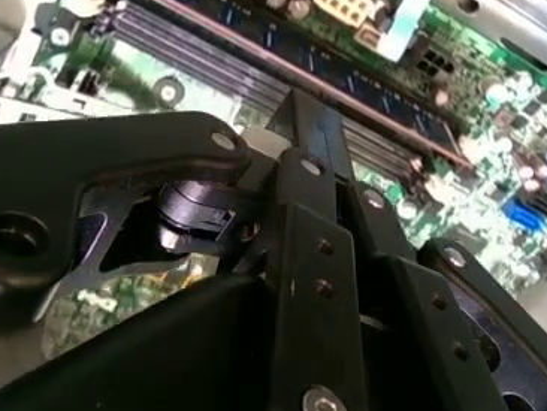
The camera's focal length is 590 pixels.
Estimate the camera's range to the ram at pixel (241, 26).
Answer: approx. 0.184 m
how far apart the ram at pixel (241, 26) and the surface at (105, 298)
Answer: approx. 0.167 m
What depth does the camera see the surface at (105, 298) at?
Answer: approx. 0.295 m
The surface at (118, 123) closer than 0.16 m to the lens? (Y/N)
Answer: Y
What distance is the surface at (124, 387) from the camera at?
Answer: approx. 0.065 m
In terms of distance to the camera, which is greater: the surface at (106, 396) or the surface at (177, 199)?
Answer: the surface at (177, 199)
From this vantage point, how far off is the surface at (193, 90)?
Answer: approx. 0.226 m
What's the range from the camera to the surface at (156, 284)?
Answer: approx. 0.286 m
